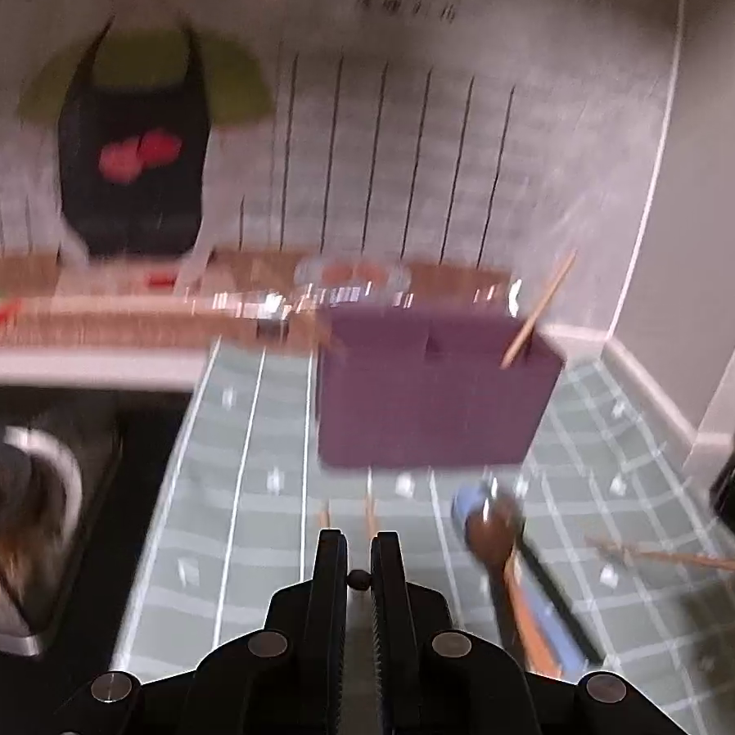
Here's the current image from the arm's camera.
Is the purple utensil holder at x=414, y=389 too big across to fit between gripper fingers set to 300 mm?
no
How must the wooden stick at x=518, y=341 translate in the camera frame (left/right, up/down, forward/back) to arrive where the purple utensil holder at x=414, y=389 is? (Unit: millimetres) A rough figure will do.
left: 98 mm; down: 44 mm; back: 58 mm
